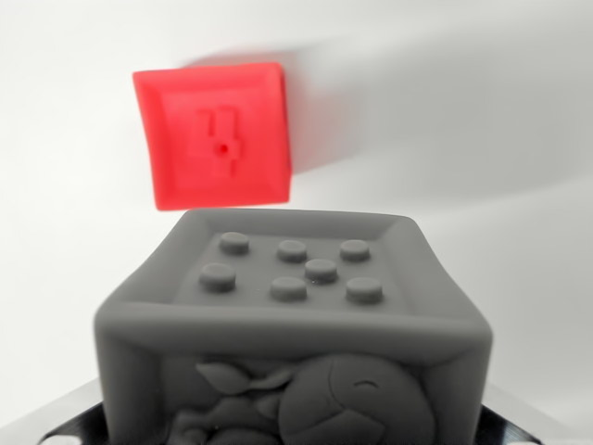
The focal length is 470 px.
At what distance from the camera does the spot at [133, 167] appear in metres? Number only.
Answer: 0.237
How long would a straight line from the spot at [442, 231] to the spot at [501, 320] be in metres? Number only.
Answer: 0.064
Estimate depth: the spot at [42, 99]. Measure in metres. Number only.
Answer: 0.227
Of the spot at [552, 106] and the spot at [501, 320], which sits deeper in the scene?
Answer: spot at [501, 320]
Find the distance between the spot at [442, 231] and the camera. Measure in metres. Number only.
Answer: 0.248
